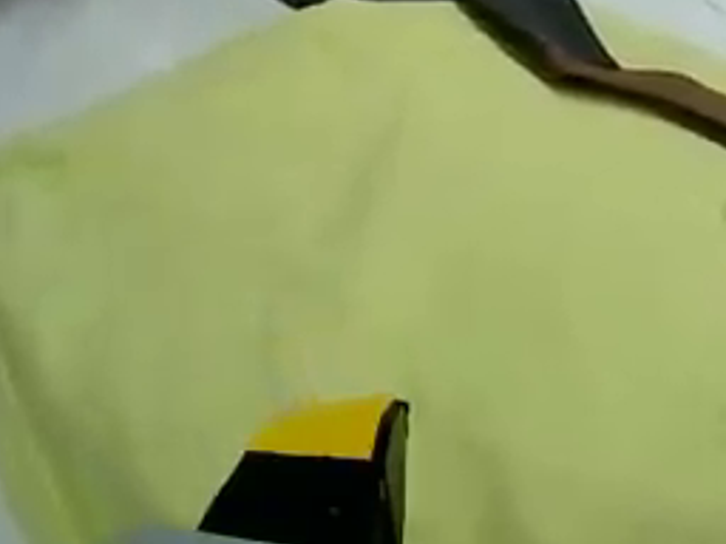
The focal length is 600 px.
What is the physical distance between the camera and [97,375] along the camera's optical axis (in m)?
0.188

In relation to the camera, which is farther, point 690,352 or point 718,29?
point 718,29

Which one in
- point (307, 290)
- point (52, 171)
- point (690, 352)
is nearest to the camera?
point (690, 352)

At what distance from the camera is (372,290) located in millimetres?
203

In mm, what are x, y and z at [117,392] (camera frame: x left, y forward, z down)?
(83, 184, 42)

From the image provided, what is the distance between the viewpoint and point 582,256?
0.204 m

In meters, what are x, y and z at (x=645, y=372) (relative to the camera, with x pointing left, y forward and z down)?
(-0.086, 0.174, 0.035)

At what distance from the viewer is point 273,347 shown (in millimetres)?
193

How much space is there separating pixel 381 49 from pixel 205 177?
115mm

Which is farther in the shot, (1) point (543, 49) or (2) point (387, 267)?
(1) point (543, 49)

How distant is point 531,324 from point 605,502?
64mm

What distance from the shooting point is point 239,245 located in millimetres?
220

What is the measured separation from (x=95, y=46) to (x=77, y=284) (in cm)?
17.7

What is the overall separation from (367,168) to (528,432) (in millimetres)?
122

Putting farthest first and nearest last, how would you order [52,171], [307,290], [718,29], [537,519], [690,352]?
[718,29]
[52,171]
[307,290]
[690,352]
[537,519]

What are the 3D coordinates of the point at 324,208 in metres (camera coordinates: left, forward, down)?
(0.015, 0.228, -0.023)

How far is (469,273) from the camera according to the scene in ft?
0.671

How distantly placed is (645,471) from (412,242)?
0.362ft

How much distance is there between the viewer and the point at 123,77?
0.294 metres

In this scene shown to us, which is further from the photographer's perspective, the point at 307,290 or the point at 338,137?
the point at 338,137

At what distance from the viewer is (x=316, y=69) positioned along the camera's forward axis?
28.0 centimetres

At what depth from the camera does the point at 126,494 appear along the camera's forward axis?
0.163m

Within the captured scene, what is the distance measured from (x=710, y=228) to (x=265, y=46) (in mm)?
231
